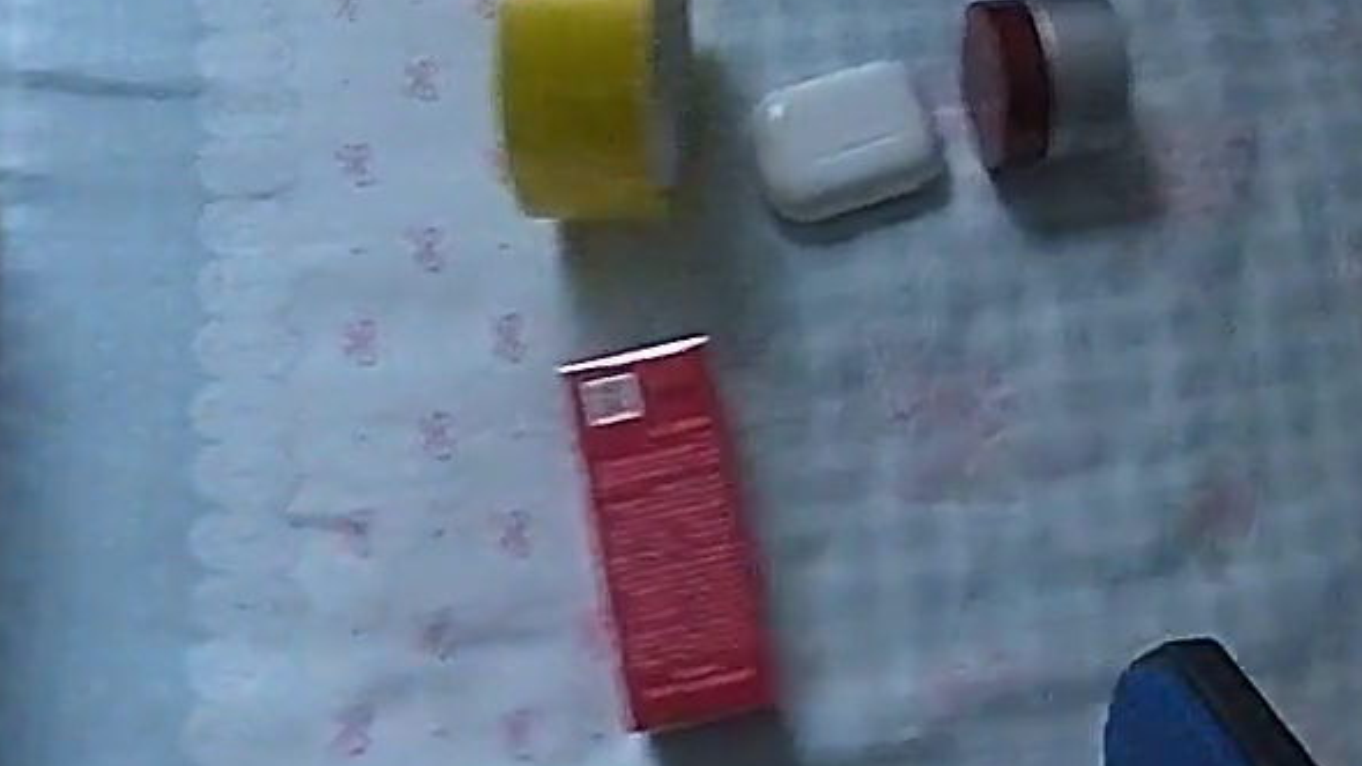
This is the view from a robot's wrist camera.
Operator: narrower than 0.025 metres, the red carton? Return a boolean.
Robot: false
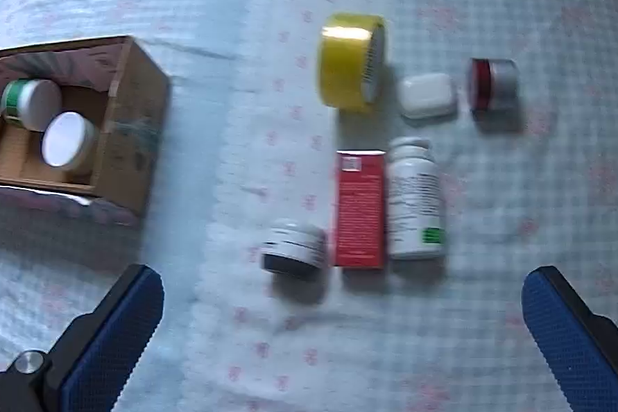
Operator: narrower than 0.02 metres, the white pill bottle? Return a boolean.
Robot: false
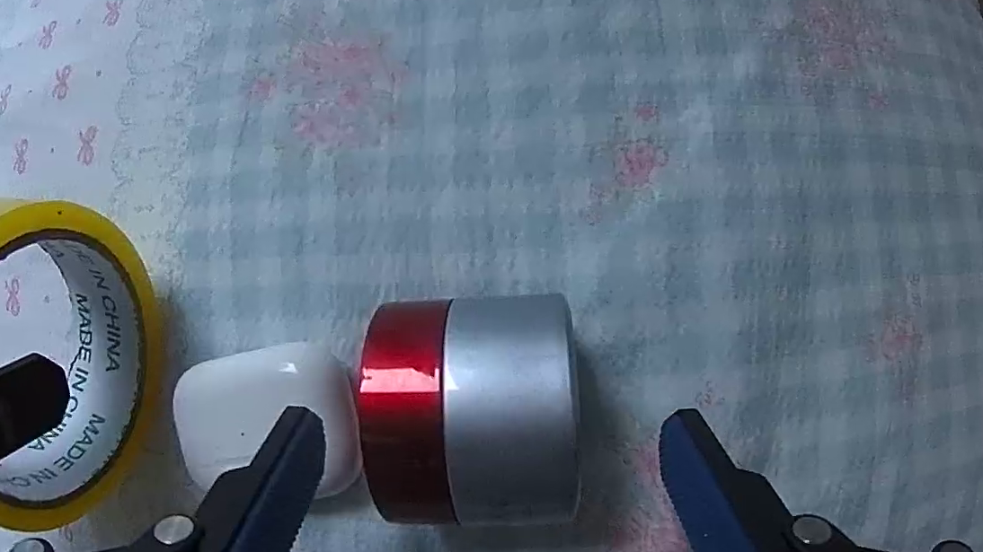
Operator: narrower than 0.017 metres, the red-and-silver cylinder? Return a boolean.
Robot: false
